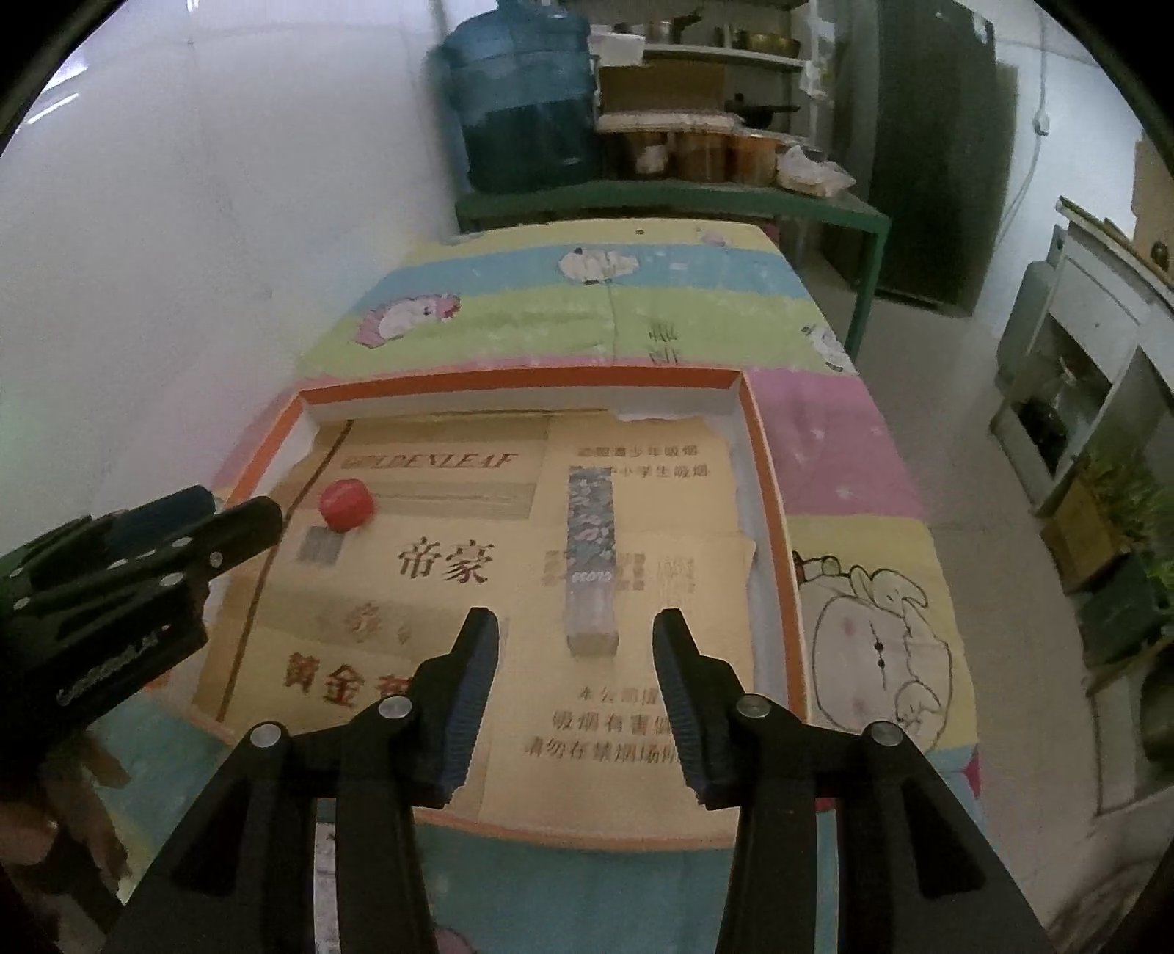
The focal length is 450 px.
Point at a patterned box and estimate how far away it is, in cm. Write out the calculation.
Position in the image: (592, 558)
Edge pixels: (566, 561), (616, 561)
Span in the image = 616 - 566 = 50 px
Physical span ~ 2.0 cm
Depth = focal length * physical span / span in the image = 450 * 2.0 / 50 = 18.0 cm
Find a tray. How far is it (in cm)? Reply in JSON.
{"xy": [764, 470], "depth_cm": 19.6}
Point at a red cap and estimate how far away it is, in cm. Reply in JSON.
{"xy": [344, 502], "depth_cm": 21.8}
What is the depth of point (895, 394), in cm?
104.9
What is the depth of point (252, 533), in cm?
12.7
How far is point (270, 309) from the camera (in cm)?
33.2
